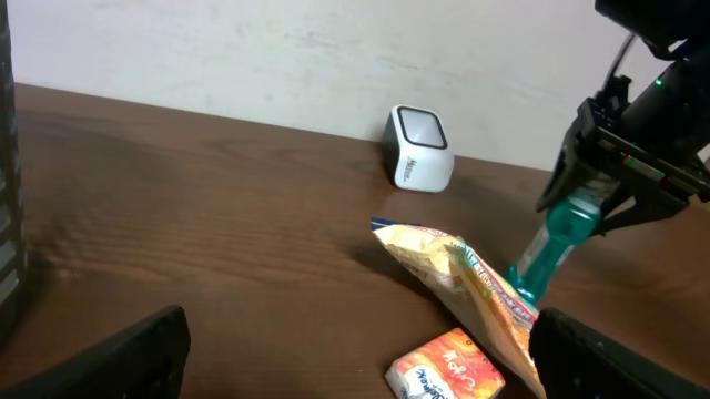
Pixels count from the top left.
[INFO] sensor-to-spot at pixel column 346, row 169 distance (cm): 53
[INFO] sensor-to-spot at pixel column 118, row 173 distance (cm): 39
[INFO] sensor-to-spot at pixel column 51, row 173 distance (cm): 36
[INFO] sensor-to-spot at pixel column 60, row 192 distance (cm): 34
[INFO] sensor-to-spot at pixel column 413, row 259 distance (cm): 31
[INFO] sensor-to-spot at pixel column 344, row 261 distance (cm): 37
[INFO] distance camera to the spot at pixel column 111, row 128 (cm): 46
